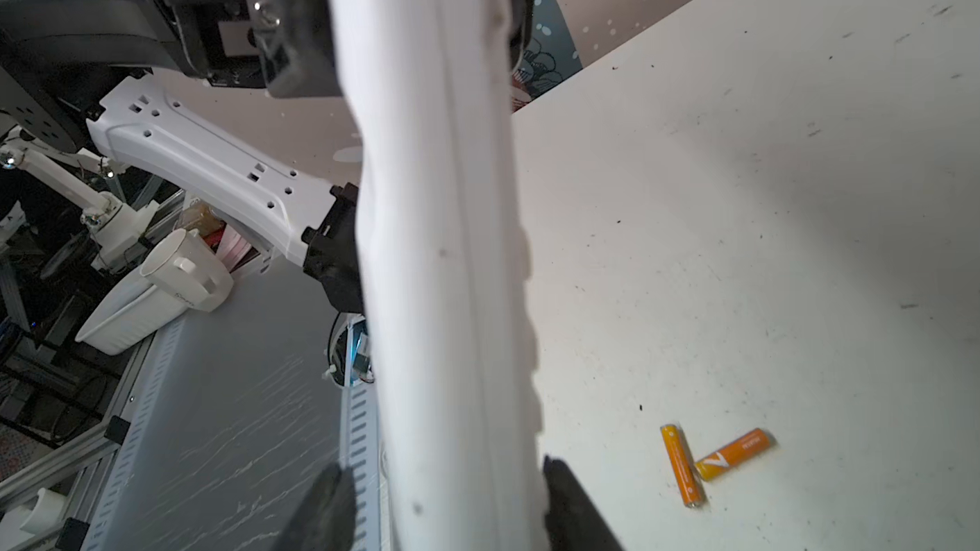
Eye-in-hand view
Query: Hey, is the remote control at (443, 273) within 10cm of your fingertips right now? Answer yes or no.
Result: Yes
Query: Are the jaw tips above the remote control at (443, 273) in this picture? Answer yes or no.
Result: No
